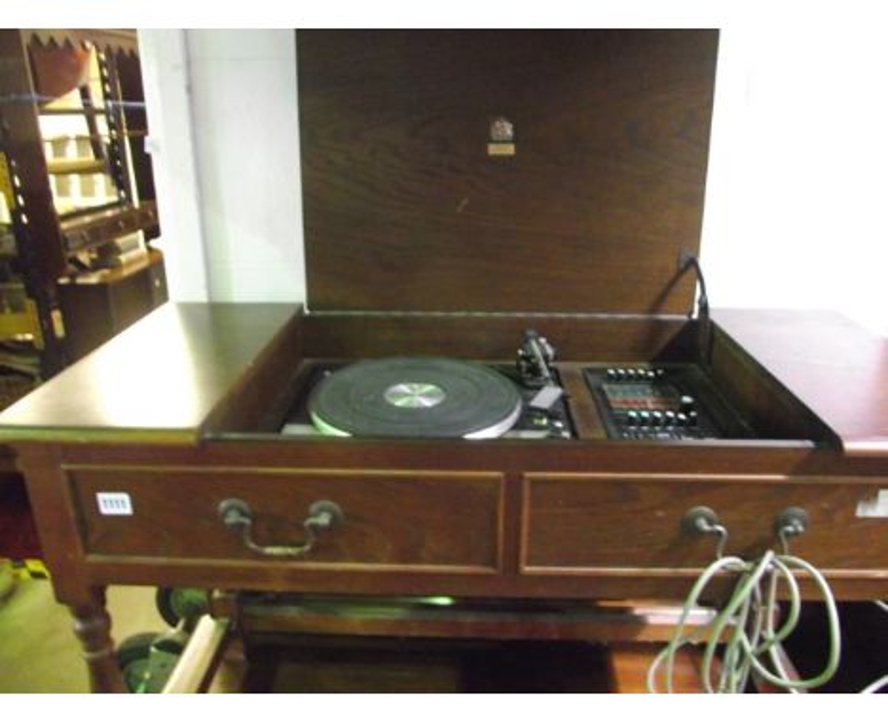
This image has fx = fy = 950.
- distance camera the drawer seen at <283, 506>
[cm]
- 114.3 cm.
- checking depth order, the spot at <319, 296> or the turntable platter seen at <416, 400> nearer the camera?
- The turntable platter seen at <416, 400>.
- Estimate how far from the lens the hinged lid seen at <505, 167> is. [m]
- 1.476 m.
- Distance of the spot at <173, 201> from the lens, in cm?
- 157.1 cm.
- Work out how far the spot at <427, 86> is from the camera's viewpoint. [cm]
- 143.9 cm.
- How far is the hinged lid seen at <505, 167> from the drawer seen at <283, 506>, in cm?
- 64.9 cm.
